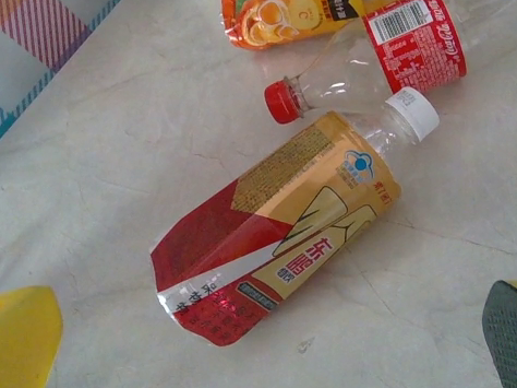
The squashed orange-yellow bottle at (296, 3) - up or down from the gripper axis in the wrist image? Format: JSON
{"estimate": "up"}
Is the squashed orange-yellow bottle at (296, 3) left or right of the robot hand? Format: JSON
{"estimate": "right"}
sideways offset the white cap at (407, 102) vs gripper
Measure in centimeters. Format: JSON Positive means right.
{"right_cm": 7.8}
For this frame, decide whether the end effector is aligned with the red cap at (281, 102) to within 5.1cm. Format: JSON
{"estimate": true}
